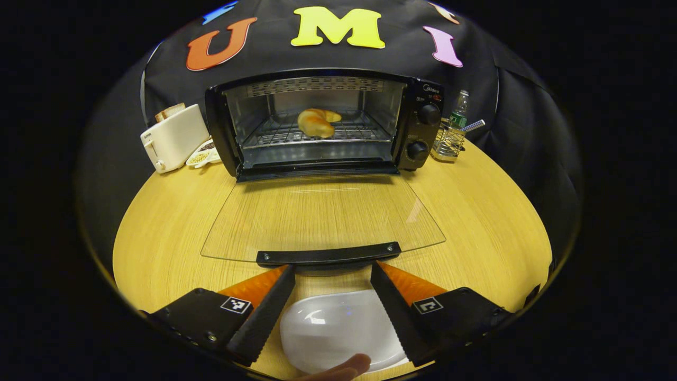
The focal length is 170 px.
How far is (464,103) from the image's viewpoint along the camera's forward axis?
0.325 metres

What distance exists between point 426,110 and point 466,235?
20.7cm

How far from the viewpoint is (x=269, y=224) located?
0.201 meters

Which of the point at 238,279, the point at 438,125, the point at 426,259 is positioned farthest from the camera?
the point at 438,125

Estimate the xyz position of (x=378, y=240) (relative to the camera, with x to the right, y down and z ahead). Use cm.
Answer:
(5.0, 6.2, 18.8)

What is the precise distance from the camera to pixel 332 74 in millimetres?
156

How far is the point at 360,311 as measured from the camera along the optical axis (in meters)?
0.120

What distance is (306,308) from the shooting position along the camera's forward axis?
0.396ft

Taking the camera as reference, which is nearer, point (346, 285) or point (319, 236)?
point (346, 285)

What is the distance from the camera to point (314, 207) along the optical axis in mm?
226

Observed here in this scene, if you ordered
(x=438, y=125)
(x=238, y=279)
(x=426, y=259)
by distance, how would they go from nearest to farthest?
(x=238, y=279) < (x=426, y=259) < (x=438, y=125)

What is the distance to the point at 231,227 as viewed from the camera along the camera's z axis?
7.56 inches

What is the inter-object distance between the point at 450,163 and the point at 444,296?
1.186 feet

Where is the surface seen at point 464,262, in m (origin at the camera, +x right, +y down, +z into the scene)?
(0.165, 0.100, 0.153)

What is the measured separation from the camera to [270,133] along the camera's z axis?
303 mm

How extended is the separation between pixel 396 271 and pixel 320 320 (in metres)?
0.087

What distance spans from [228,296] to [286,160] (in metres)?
0.223

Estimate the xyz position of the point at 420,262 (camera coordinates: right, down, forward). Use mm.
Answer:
(98, 91, 164)

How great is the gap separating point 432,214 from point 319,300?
19.5 cm

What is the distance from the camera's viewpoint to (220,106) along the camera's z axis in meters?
0.153

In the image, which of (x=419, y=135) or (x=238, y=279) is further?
(x=419, y=135)

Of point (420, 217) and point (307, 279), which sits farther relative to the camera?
point (420, 217)

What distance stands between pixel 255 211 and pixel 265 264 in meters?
0.097
